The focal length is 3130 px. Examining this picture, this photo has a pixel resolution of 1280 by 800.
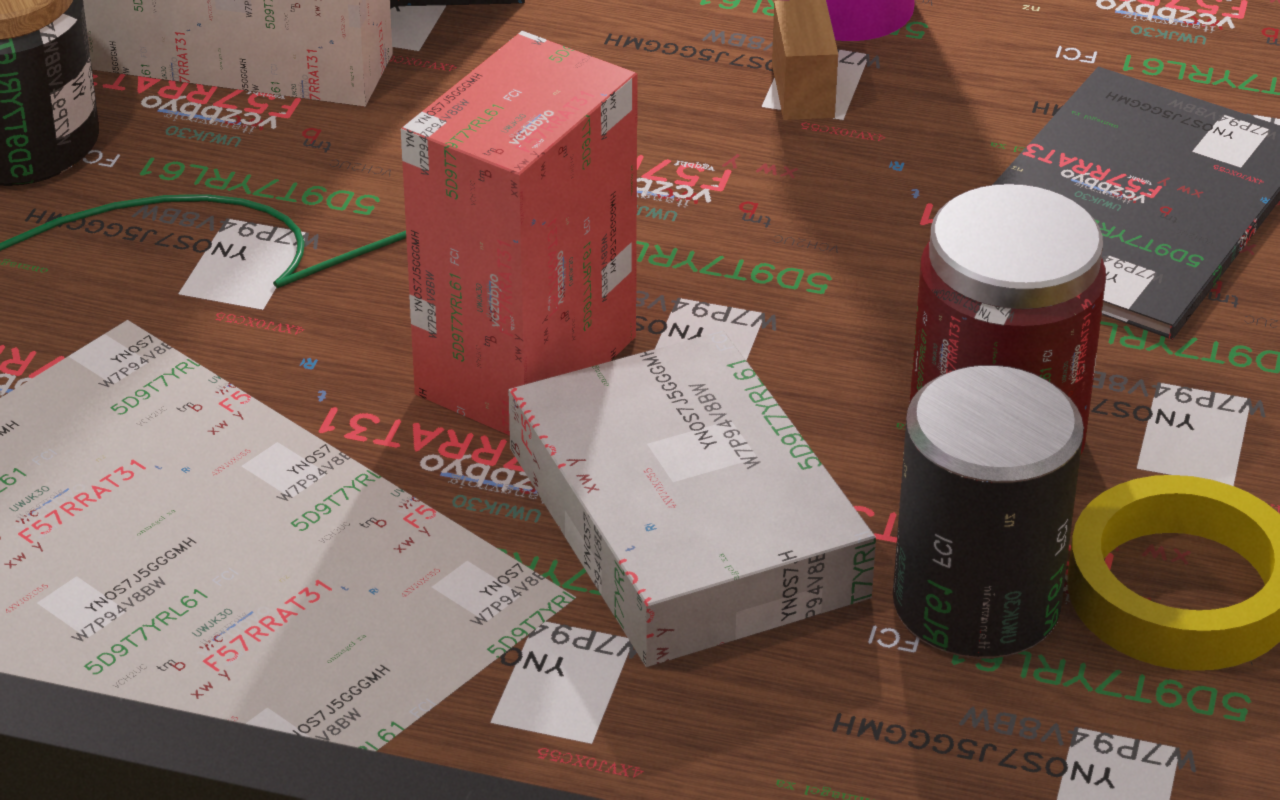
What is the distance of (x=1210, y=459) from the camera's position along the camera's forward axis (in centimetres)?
146.0

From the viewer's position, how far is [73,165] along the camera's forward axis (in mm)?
1635

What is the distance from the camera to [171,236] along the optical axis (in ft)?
5.21

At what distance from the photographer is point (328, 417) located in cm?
148.0

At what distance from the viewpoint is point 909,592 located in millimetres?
1353

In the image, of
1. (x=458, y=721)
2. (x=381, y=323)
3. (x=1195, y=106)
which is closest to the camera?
(x=458, y=721)

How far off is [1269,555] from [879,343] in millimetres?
235

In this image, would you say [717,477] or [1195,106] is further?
[1195,106]

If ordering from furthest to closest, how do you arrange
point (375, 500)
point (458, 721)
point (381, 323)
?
point (381, 323) > point (375, 500) > point (458, 721)

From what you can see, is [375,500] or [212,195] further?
[212,195]

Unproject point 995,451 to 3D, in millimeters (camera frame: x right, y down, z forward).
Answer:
(147, 21, 1295)

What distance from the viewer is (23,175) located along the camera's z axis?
161.1 centimetres

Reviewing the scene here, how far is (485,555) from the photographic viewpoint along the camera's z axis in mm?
1406

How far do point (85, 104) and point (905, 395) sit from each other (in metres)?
0.46

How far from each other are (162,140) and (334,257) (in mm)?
145

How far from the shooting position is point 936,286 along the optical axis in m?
1.39

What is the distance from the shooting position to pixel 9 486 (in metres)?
1.44

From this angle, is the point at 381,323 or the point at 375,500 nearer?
the point at 375,500

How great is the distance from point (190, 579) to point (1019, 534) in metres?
0.37

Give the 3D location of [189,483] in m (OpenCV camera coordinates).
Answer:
(-0.207, 0.038, 1.443)

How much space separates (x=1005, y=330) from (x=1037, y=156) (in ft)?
0.91

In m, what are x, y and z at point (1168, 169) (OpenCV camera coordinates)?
(0.274, -0.119, 1.622)

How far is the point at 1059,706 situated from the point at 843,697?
92mm
